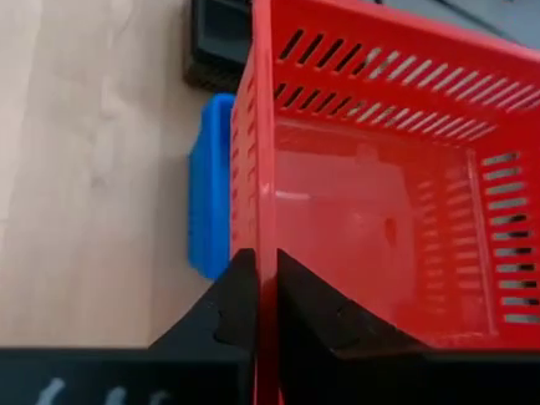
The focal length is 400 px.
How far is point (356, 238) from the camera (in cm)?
18.2
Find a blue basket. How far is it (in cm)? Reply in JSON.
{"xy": [208, 204], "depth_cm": 23.8}
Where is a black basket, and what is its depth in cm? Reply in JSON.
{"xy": [224, 10], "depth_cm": 35.5}
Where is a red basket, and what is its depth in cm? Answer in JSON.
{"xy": [423, 131], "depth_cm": 19.7}
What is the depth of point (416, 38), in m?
0.136
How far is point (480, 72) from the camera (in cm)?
15.4
